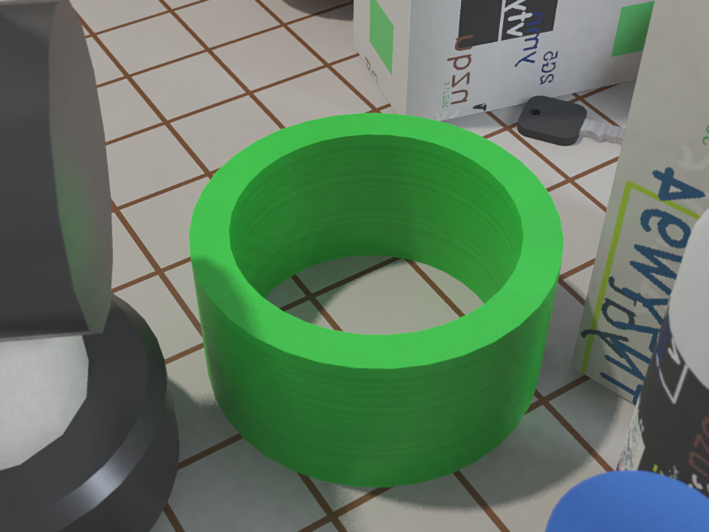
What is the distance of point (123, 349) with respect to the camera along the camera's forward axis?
10.14 inches

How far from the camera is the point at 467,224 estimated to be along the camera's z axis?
306 mm

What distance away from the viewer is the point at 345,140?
0.298 metres

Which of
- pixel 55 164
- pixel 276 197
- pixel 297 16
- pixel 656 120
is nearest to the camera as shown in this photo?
pixel 55 164

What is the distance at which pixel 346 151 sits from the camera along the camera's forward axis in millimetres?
301

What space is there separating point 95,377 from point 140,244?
0.297 ft

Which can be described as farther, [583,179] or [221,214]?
[583,179]

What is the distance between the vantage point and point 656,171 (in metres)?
0.239

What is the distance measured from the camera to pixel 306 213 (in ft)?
1.021

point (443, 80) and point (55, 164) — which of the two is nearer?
point (55, 164)

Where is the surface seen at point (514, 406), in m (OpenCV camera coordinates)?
(0.042, 0.037, 0.274)

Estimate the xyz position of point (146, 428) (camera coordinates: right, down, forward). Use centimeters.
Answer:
(-4.8, 3.8, 24.3)

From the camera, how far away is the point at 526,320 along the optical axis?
0.813 ft

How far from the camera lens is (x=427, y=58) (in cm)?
35.8

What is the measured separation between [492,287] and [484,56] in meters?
0.099

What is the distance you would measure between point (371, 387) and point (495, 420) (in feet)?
0.144

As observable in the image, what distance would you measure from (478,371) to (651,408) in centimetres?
5.2
